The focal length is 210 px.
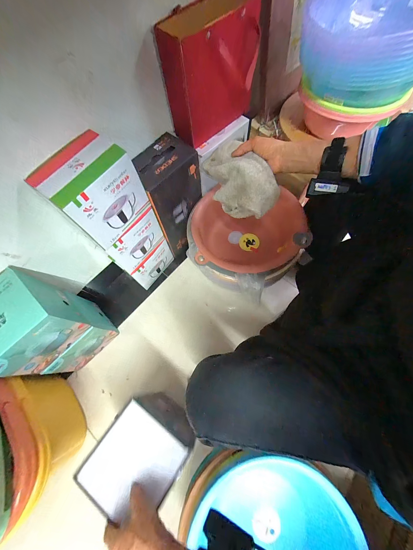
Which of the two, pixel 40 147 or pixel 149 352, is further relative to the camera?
pixel 149 352

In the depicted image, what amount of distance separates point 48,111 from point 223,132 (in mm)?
407

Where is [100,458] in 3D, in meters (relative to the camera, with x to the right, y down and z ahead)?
(-0.203, 0.353, 0.405)

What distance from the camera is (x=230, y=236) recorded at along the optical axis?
0.750 metres

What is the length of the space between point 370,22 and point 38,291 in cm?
100.3

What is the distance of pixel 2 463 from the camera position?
1.279 feet

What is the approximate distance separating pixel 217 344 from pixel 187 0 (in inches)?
36.92

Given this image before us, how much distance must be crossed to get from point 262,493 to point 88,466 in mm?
418

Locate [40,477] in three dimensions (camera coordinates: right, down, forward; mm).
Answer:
(-358, 436, 453)

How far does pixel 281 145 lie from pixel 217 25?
0.267 metres

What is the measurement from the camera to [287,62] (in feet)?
2.056

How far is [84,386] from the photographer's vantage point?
2.308 ft

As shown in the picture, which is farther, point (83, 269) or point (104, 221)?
point (83, 269)

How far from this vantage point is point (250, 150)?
1.452 ft

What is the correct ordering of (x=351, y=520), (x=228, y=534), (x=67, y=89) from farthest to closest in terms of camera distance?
(x=351, y=520), (x=67, y=89), (x=228, y=534)

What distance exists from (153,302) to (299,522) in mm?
681

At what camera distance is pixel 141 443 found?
1.374 ft

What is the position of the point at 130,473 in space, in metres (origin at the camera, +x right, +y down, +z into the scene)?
(-0.144, 0.375, 0.398)

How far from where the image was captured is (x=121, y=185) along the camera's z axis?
436mm

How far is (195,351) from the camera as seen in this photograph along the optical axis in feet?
2.405

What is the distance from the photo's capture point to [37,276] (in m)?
0.562

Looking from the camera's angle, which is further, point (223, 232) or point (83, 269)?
point (223, 232)

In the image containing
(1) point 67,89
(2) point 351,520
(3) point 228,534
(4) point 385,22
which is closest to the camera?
(3) point 228,534
